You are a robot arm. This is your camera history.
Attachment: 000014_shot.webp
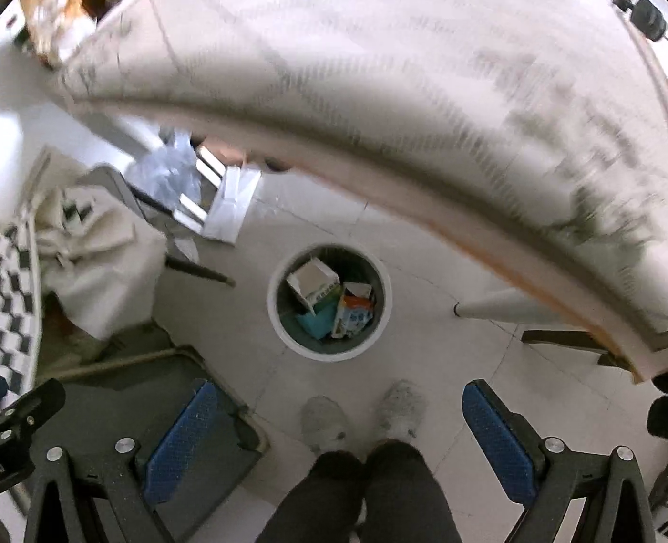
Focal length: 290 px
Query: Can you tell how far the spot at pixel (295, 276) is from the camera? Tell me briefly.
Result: Somewhere near 65.5 cm.
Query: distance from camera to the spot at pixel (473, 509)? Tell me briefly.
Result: Estimated at 65.1 cm.
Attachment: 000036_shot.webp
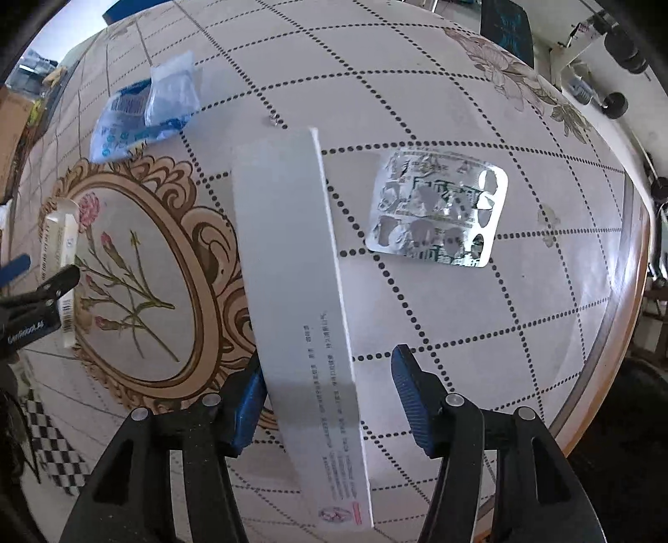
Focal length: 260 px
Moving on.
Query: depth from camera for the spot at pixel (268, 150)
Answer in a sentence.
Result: I'd say 9.0 cm.
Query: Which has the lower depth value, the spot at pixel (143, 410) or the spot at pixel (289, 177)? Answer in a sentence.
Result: The spot at pixel (143, 410) is nearer the lens.
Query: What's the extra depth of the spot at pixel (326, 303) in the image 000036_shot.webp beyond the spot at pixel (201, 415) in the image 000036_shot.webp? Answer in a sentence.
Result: It's 2.9 cm deeper.
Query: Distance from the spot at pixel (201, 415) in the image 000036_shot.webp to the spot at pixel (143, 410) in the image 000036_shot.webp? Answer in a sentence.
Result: It's about 2.3 cm.
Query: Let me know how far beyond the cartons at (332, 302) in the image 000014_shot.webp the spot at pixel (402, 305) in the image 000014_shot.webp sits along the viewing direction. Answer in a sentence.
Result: I'd say 12.3 cm.
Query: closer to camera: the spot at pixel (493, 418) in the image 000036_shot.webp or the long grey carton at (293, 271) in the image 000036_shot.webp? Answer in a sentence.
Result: The spot at pixel (493, 418) in the image 000036_shot.webp is nearer.
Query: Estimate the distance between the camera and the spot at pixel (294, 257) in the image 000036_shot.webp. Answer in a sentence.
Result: It's 9.4 cm away.
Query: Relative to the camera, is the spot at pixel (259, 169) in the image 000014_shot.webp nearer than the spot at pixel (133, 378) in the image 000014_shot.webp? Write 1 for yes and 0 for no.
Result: 0
